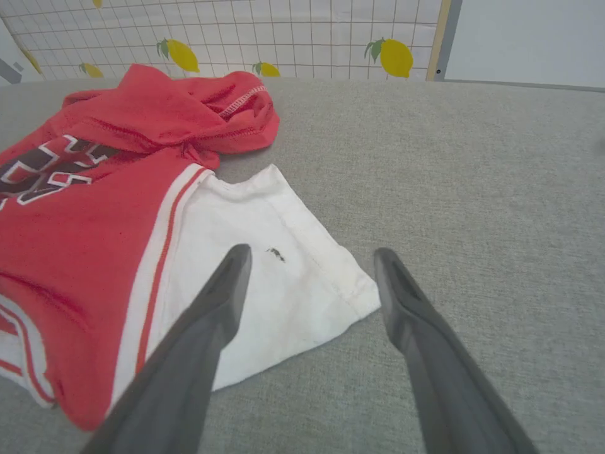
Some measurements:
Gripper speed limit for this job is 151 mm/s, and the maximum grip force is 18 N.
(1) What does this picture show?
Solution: A robot gripper is held over a grey surface where a piece of clothing is lying, with a lemon-patterned backdrop behind it.
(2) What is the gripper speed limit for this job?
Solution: The gripper speed limit is 151 mm/s.
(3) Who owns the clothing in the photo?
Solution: The photo can't tell me who owns it.
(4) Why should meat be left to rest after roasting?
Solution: Resting lets the juices settle back into the meat so fewer run out when it is cut.
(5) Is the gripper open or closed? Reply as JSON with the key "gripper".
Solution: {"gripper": "open"}
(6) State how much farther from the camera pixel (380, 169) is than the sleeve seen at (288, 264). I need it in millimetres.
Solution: 58 millimetres farther.
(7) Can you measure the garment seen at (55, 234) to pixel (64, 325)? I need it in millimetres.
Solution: Looks like 53 millimetres.
